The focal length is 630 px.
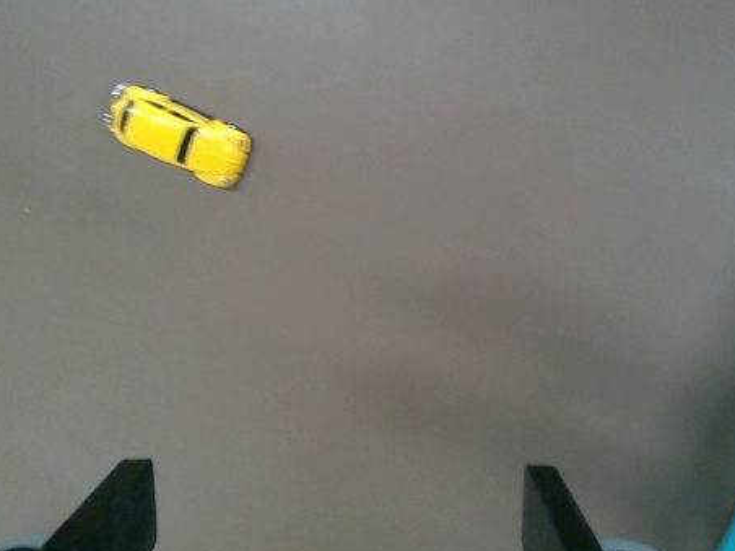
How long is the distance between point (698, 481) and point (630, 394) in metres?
0.10

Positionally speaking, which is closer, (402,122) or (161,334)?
(402,122)

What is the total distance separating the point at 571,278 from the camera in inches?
19.17

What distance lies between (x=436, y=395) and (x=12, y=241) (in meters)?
0.38

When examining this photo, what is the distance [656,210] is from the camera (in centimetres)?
46.6

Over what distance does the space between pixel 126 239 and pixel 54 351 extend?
0.12 meters

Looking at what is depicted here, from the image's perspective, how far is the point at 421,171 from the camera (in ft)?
1.57

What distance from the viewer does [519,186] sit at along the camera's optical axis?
1.555 feet

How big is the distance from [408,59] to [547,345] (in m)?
0.25

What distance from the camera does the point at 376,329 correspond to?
0.52 metres

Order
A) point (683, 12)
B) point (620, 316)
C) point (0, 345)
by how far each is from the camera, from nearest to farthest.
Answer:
1. point (683, 12)
2. point (620, 316)
3. point (0, 345)

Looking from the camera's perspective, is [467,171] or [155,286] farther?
[155,286]

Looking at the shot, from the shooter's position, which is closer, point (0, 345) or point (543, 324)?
point (543, 324)

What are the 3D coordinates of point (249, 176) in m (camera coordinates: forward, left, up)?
(0.497, 0.093, 0.079)

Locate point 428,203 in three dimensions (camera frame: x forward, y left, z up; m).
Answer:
(0.485, -0.048, 0.056)

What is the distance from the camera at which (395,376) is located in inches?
20.63

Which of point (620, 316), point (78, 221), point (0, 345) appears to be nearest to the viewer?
point (620, 316)

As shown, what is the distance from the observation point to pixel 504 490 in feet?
1.77

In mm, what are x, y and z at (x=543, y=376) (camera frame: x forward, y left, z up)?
(510, -143, -81)

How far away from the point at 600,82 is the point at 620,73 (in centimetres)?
1.5

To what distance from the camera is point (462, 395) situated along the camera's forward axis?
522mm

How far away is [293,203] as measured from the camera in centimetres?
49.8

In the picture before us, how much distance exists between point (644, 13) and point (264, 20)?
0.909 ft
